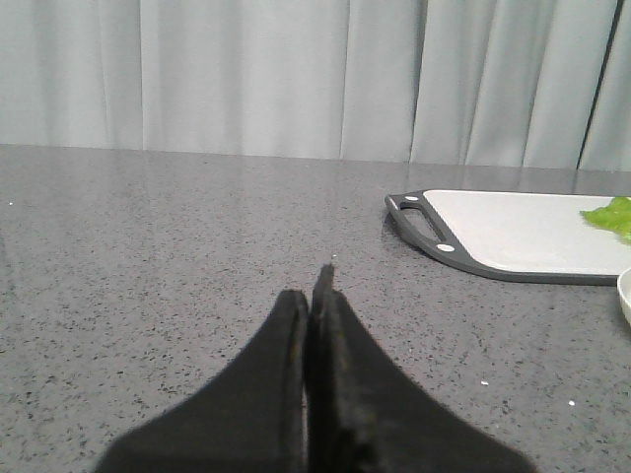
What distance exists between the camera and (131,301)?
1.095 feet

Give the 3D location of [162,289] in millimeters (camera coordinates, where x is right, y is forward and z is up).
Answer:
(-112, 351, -54)

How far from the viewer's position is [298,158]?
0.790m

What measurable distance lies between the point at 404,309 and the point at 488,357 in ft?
0.214

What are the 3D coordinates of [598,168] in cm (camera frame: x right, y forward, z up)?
(47.1, 81.2, 7.6)

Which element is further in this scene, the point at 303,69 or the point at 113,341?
the point at 303,69

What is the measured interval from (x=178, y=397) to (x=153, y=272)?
150mm

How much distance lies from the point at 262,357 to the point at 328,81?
70.3 cm

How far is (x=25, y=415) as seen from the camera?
229 millimetres

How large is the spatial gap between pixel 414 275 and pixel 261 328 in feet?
1.000

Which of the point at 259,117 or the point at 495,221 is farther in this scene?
the point at 259,117

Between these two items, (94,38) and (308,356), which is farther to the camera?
(94,38)

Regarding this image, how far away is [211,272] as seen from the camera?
0.381 m

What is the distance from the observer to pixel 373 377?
80 mm

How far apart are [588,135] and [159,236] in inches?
27.60

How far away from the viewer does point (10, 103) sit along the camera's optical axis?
0.755m

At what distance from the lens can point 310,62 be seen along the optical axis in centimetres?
74.0

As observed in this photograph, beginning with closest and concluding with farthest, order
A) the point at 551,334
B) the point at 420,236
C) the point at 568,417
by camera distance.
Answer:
1. the point at 568,417
2. the point at 551,334
3. the point at 420,236

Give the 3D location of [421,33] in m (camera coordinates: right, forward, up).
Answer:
(0.158, 0.730, 0.271)

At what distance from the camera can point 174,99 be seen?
0.756 meters

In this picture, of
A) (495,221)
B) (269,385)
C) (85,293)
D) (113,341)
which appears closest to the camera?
(269,385)

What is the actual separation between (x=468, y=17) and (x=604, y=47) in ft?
0.723

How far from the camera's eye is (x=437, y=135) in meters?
0.784
